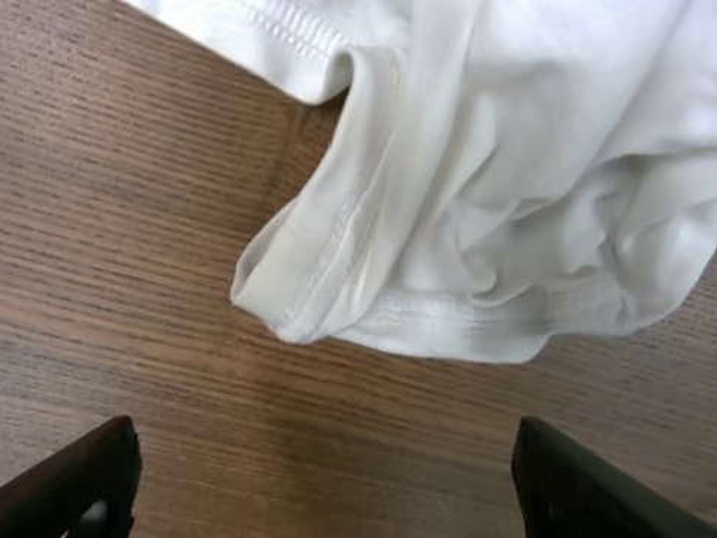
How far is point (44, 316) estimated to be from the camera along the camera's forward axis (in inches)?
5.38

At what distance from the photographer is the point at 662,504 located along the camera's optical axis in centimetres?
6.4

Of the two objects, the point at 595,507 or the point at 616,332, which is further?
the point at 616,332

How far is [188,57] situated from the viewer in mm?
126

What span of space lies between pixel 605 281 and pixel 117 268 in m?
0.143

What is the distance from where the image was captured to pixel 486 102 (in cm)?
12.3

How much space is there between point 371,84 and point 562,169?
0.053 metres

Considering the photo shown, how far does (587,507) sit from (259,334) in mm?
100

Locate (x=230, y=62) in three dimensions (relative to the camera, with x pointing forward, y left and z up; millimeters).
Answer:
(128, 34, 56)

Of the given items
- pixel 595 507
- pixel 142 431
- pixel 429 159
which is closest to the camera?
pixel 595 507

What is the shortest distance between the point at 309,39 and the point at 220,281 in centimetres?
7.2

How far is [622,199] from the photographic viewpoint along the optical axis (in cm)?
14.1

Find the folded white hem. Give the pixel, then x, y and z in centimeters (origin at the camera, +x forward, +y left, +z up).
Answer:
(450, 325), at (14.5, -2.7, -1.7)

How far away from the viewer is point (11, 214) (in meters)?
0.129

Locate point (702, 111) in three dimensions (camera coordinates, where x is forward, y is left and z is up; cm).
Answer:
(13.1, -9.0, 4.1)

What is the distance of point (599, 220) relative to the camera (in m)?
0.142

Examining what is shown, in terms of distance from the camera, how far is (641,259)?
5.62 inches

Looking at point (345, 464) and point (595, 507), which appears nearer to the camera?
point (595, 507)
